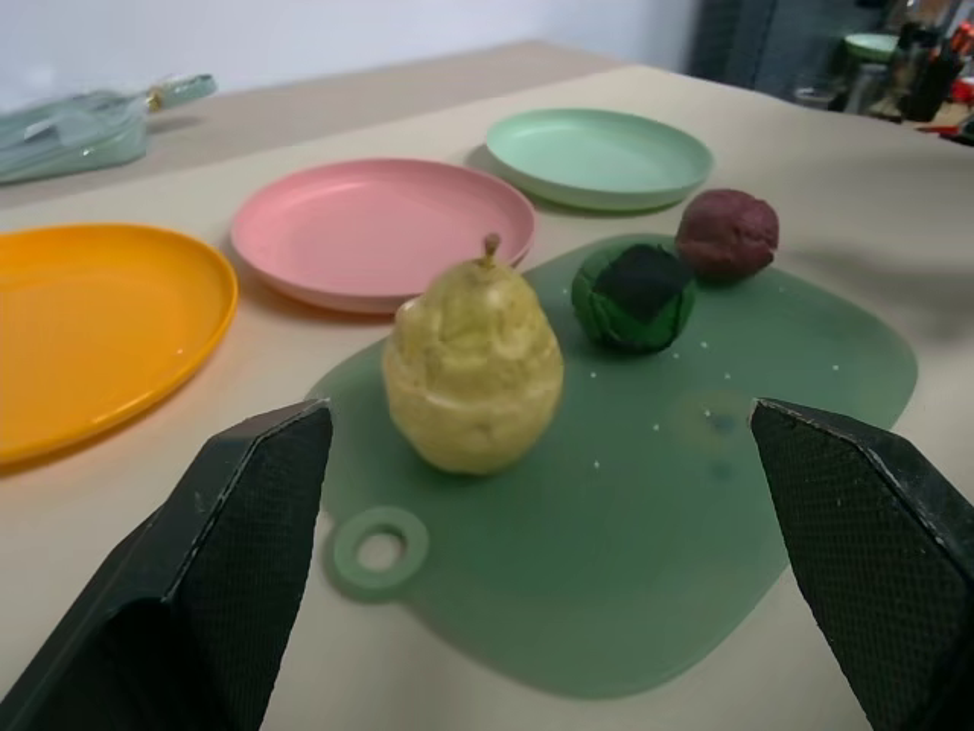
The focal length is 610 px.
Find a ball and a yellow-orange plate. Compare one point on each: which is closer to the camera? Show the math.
Ball: pixel (633, 290), depth: about 28.1 cm
Yellow-orange plate: pixel (113, 308), depth: about 32.5 cm
Compare the depths: 28.1 < 32.5
Answer: ball
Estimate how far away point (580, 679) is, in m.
0.184
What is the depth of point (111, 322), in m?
0.315
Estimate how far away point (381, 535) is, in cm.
22.1
